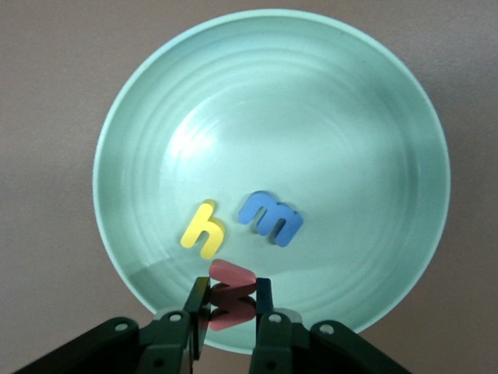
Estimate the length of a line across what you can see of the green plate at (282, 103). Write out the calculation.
Physical size ~ 19.3 cm
Edges: (97, 148), (449, 183)
Size in pixels = sqrt((449 - 97)**2 + (183 - 148)**2) = 354 px
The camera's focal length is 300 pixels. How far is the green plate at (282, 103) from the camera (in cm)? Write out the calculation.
Distance = focal length * physical size / size in pixels = 300 * 19.3 / 354 = 16.4 cm
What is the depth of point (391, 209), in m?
0.185
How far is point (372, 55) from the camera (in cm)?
15.3
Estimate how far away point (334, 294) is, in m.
0.199
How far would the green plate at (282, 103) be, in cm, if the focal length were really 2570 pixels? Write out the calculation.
Distance = focal length * physical size / size in pixels = 2570 * 19.3 / 354 = 140.1 cm
